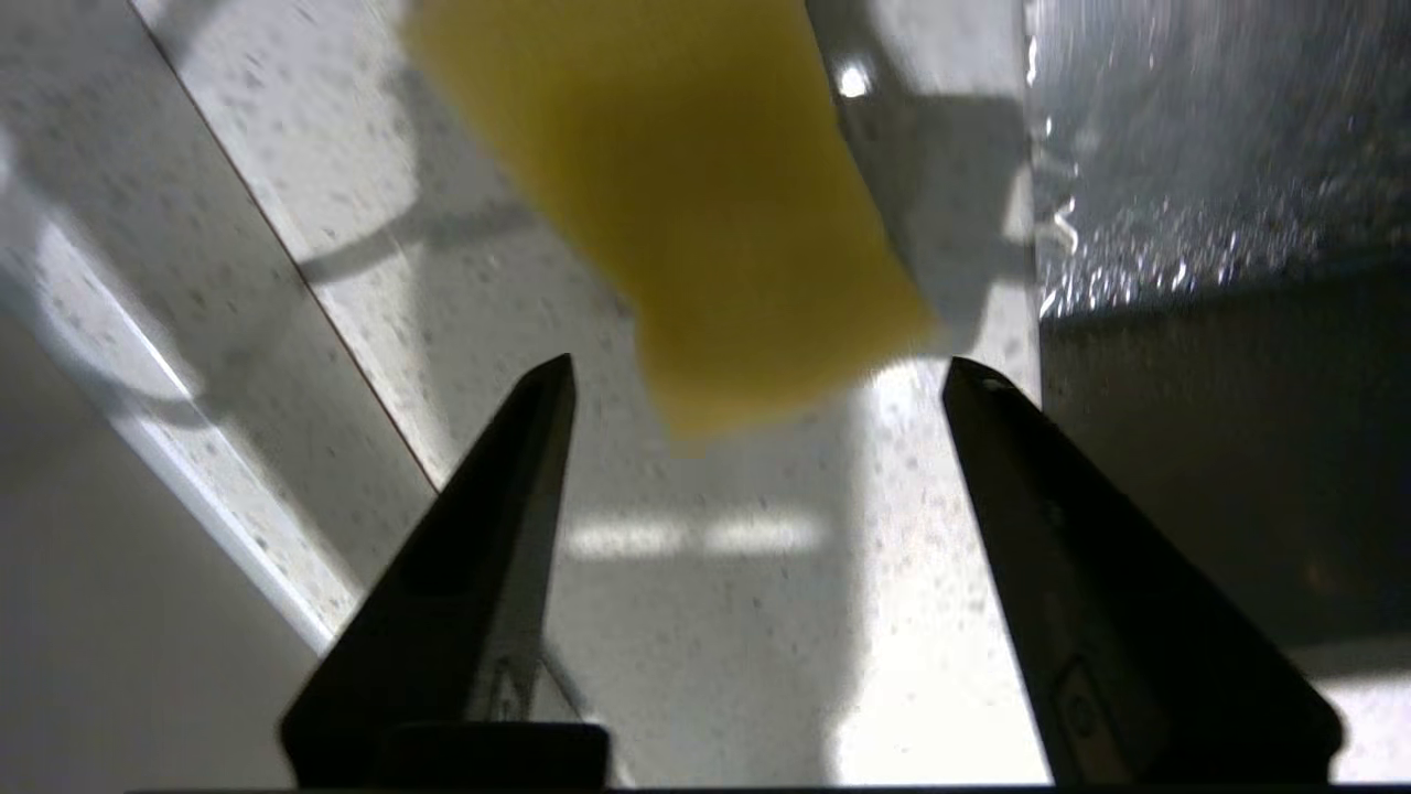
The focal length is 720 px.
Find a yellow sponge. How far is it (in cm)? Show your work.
Pixel: (644, 106)
Opposite edges: (570, 242), (821, 68)
Apparent span = √((821 − 570)² + (242 − 68)²) = 305 px
Real span ≈ 5.7 cm
Distance = focal length × real span ÷ apparent span = 720 × 5.7 ÷ 305 = 13.5 cm
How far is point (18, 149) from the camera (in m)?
0.107
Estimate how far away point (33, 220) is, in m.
0.111
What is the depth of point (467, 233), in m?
0.151
